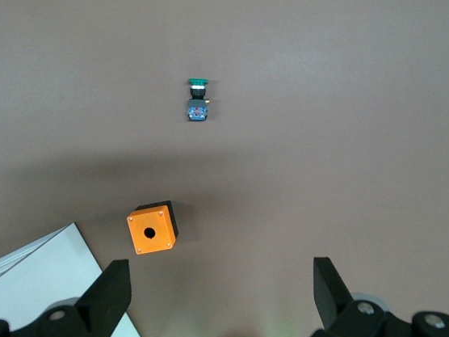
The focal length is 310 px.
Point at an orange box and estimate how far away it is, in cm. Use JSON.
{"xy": [152, 221], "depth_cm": 59.1}
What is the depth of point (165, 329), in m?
0.702
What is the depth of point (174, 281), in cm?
68.1
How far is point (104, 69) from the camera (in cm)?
60.7
